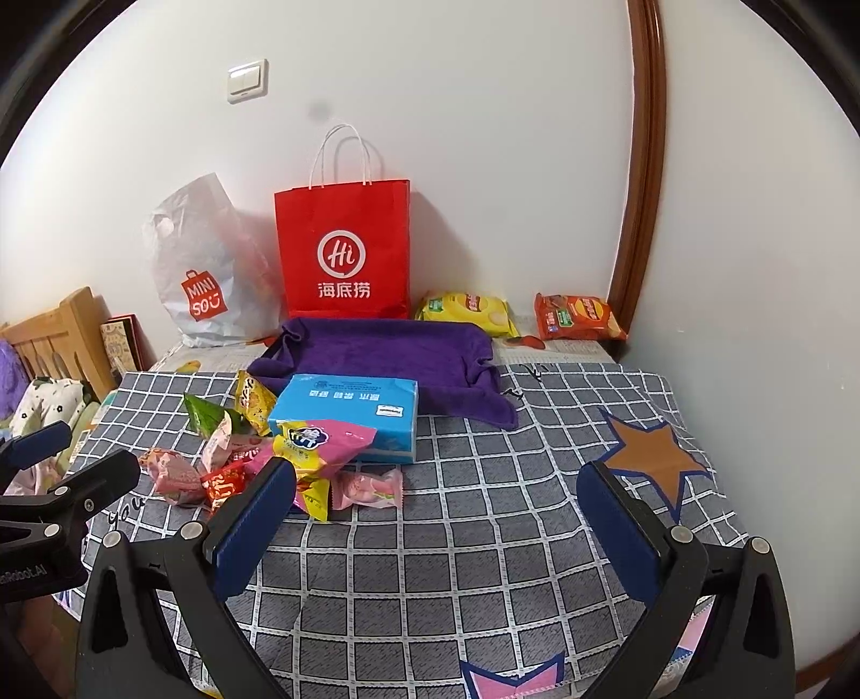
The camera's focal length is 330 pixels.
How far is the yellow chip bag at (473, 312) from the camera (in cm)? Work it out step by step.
Physical size ~ 16.8 cm
Edges: (424, 301), (512, 321)
Apparent size = sqrt((512 - 424)**2 + (321 - 301)**2) = 90 px
Distance = focal length * physical size / apparent size = 330 * 16.8 / 90 = 61.6 cm
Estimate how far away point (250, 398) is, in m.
0.35
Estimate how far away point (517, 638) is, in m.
0.18
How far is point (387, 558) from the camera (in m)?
0.24
